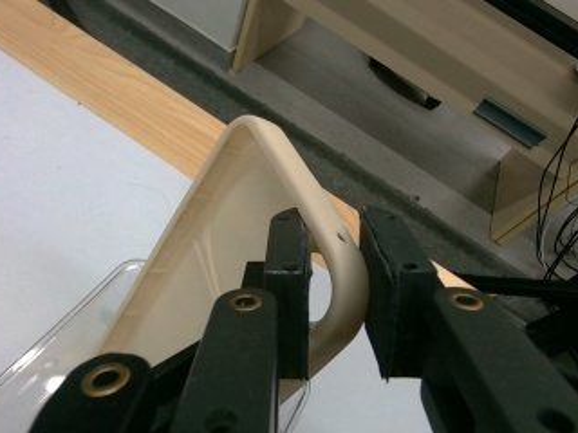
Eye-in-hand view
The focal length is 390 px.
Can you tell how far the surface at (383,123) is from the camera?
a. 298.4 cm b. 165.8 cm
b. 165.8 cm
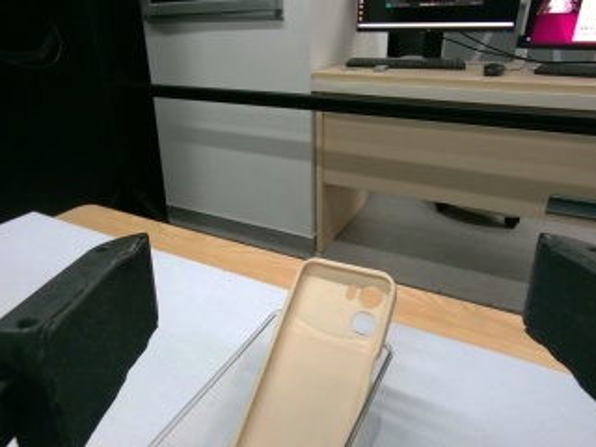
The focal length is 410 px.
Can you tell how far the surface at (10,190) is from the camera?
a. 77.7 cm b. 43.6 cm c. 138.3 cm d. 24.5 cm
c. 138.3 cm
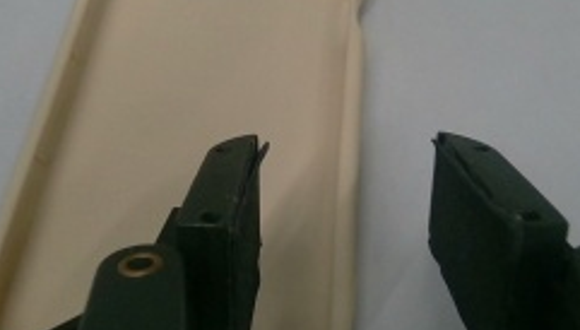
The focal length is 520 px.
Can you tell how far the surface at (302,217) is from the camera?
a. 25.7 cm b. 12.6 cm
b. 12.6 cm
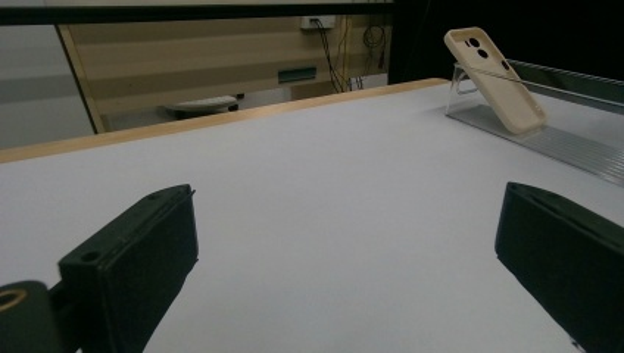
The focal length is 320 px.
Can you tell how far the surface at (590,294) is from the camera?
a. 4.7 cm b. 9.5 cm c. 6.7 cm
c. 6.7 cm
